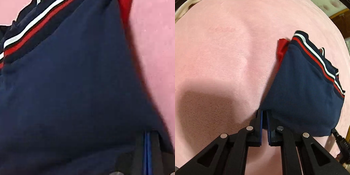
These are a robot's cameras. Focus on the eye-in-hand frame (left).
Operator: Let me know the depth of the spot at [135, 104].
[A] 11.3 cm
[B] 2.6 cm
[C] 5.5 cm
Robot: A
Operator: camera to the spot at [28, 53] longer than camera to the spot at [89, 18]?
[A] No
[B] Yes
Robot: B
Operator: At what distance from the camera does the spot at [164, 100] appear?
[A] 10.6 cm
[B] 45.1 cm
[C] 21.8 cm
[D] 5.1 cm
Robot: A
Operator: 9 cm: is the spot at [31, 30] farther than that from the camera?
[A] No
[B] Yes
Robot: B
